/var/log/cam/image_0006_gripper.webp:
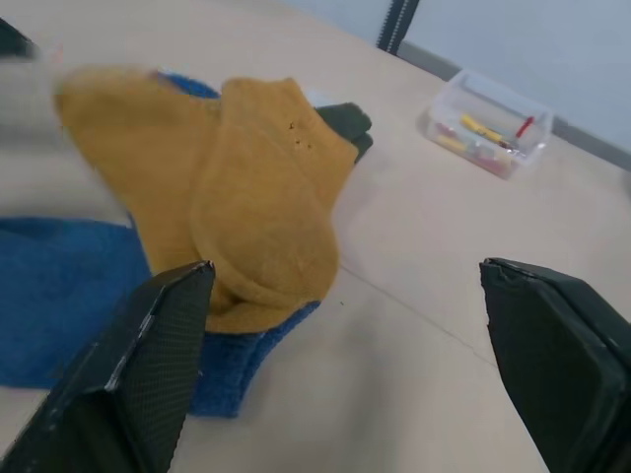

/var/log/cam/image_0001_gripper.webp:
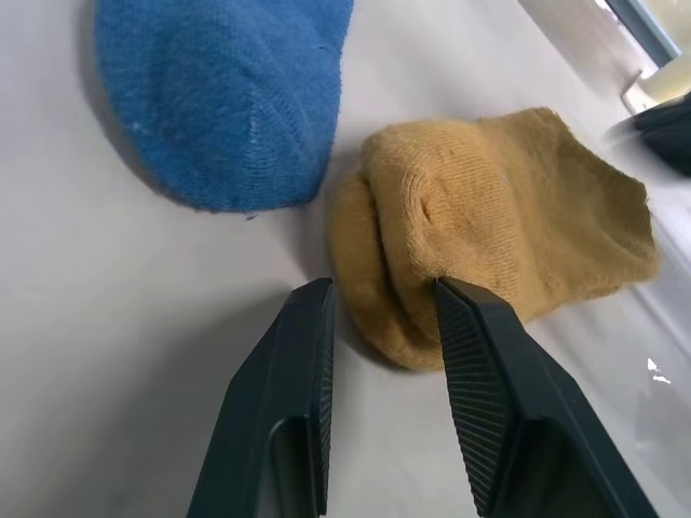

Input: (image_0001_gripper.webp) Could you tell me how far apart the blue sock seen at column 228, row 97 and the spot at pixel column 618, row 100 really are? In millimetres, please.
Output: about 405 millimeters
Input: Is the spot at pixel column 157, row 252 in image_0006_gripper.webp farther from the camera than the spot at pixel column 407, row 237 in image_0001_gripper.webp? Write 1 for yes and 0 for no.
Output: 1
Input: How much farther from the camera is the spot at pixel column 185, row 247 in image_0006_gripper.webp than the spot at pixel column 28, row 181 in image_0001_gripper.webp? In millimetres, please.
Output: 73 millimeters
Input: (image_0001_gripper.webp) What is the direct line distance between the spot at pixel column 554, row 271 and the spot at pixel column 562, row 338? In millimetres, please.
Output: about 28 millimeters
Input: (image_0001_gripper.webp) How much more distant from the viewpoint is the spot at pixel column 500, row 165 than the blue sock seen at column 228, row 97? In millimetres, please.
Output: about 59 millimeters
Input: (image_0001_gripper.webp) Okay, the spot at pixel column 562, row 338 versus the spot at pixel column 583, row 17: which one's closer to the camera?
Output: the spot at pixel column 562, row 338
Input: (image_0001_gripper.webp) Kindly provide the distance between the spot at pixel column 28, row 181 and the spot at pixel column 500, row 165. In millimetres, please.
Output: about 145 millimeters
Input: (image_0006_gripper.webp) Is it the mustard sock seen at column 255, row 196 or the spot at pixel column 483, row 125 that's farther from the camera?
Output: the spot at pixel column 483, row 125
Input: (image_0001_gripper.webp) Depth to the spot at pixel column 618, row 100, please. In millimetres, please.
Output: about 378 millimeters
